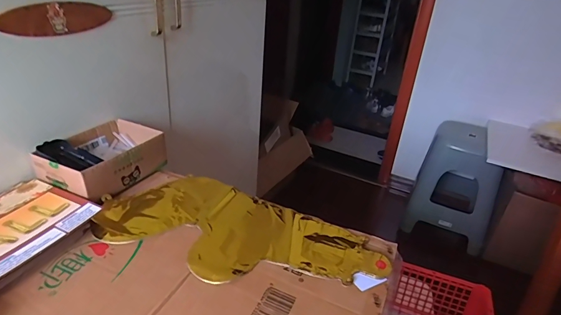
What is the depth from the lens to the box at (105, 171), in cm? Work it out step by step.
Edges: (42, 181), (162, 132)
True size across the view: about 23.9 cm
Apparent size = sqrt((162 - 42)^2 + (181 - 132)^2) = 130 px
Focal length: about 360 px
Distance from the camera = focal length * true size / apparent size = 360 * 23.9 / 130 = 66.2 cm
